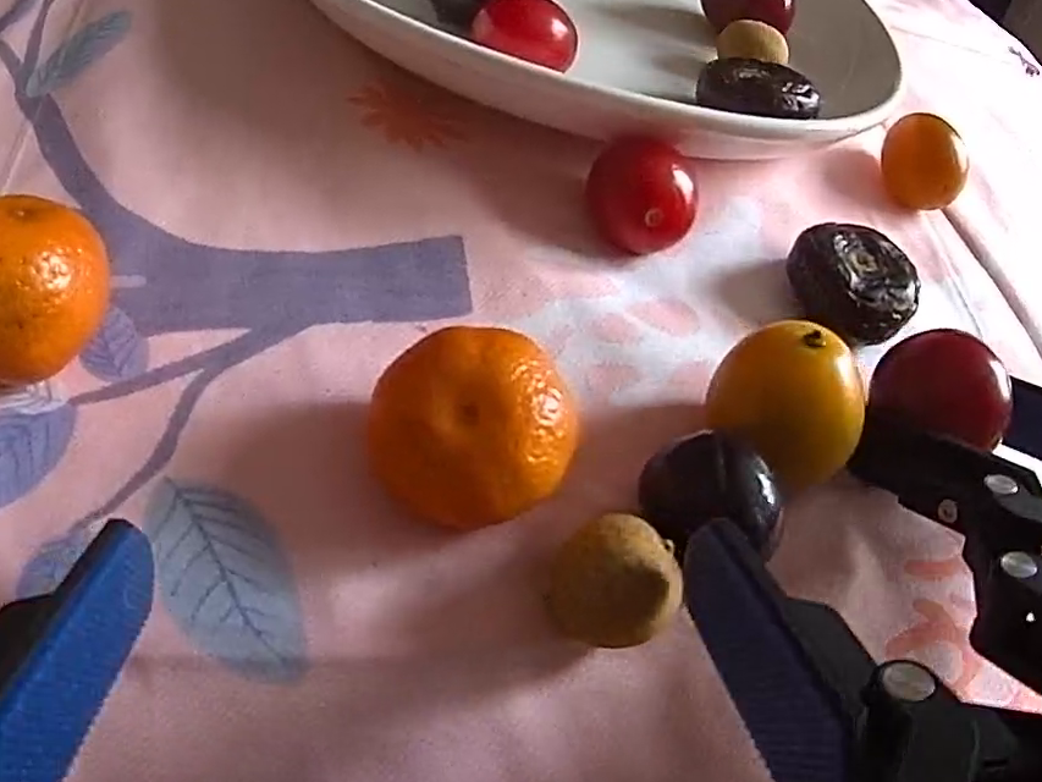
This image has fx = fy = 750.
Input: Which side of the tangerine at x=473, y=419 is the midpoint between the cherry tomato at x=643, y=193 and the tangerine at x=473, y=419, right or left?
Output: right
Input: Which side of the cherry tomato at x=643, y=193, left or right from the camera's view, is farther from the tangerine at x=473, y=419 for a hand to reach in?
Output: right
